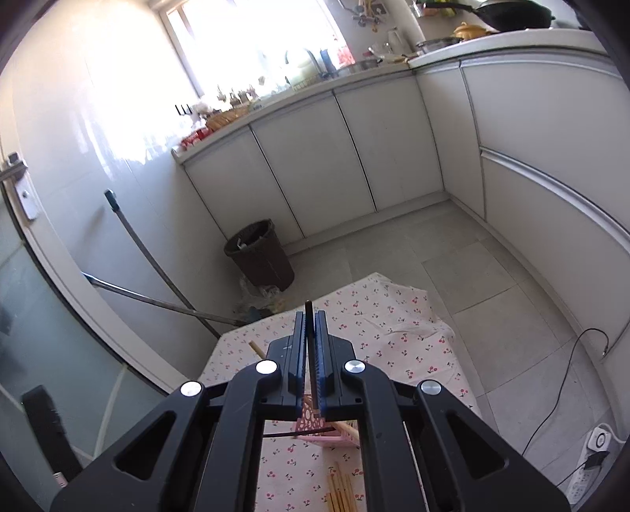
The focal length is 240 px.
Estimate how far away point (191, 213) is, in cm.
103.4
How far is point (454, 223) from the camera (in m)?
1.01
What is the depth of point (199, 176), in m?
1.07
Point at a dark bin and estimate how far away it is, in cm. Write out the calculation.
Pixel: (263, 262)
Edge pixels: (240, 268), (283, 250)
Size in pixels = sqrt((283 - 240)^2 + (268 - 250)^2) = 47 px
Real size ≈ 21.2 cm
Depth = focal length * real size / size in pixels = 240 * 21.2 / 47 = 108.3 cm
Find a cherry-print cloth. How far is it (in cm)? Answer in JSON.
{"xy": [394, 331], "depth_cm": 44.2}
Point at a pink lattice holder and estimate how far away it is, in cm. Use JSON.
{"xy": [309, 422], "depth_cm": 28.7}
